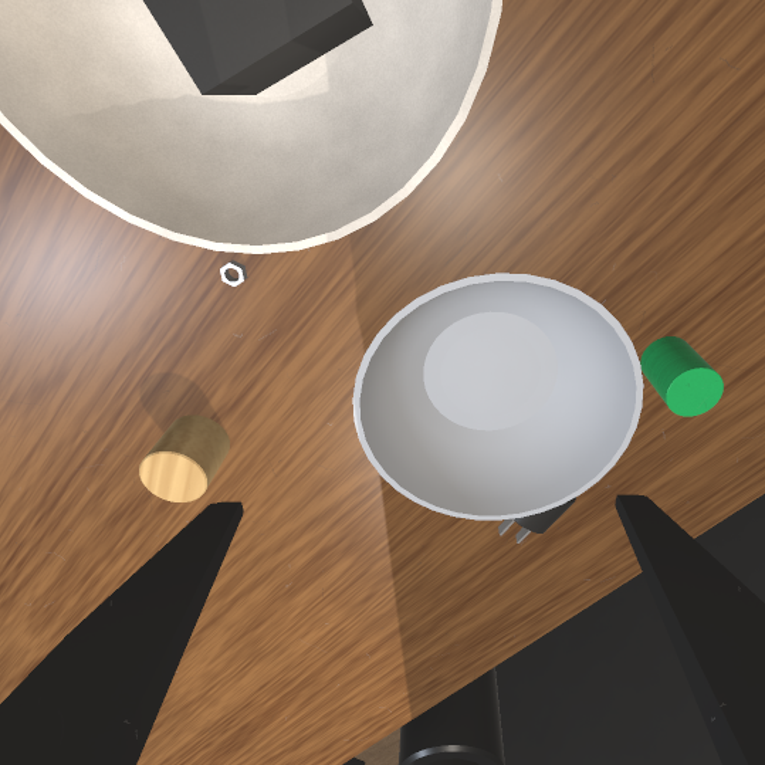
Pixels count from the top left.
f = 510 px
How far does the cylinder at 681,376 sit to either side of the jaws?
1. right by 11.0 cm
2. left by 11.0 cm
1
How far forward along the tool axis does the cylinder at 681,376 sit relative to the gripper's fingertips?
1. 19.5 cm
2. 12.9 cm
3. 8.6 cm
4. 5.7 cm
3
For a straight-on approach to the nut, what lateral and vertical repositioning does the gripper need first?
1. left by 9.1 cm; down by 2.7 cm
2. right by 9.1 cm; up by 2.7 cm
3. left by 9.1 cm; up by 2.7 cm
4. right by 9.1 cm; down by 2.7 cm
3
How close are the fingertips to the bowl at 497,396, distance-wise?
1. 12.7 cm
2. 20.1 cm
1
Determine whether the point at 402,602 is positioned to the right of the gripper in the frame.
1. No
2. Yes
1
